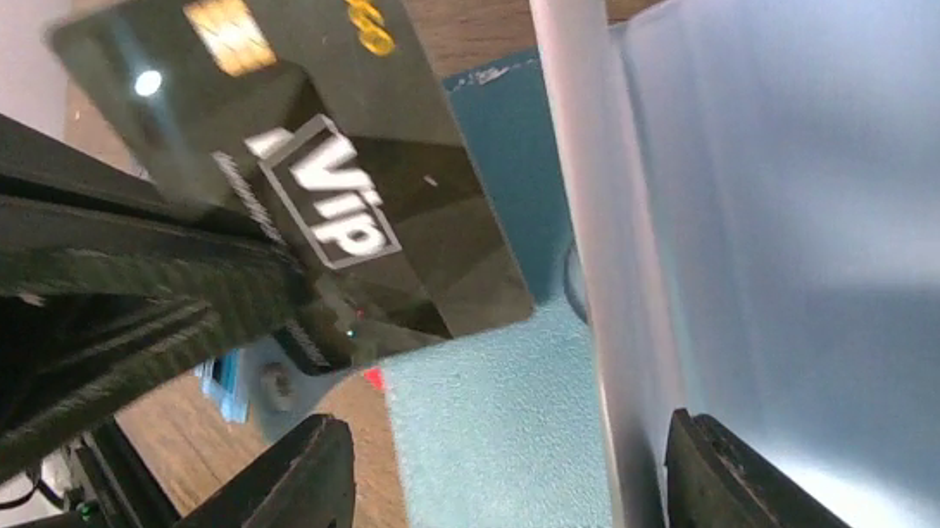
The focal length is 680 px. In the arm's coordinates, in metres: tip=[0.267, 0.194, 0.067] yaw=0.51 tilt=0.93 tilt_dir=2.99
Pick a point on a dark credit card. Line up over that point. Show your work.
Dark credit card: pixel (269, 88)
Going straight down, the gripper lands at: (685, 407)
Gap right in the image: about -0.031 m
Gap up in the image: about 0.054 m
Image right, in the arm's axes = (cos(yaw), sin(yaw)) = (cos(0.51), sin(0.51)) = (0.873, 0.488)
Image up, in the arm's axes = (-sin(yaw), cos(yaw)) = (-0.488, 0.873)
Move = gap right * image right + gap up * image up = -0.031 * (0.873, 0.488) + 0.054 * (-0.488, 0.873) = (-0.053, 0.032) m
Target = tip + move = (0.267, 0.194) + (-0.053, 0.032) = (0.214, 0.226) m
Length of the move = sqrt((-0.053)^2 + 0.032^2) = 0.062 m
Lined up before the move (within 0.02 m)? 0.062 >= 0.02, so no
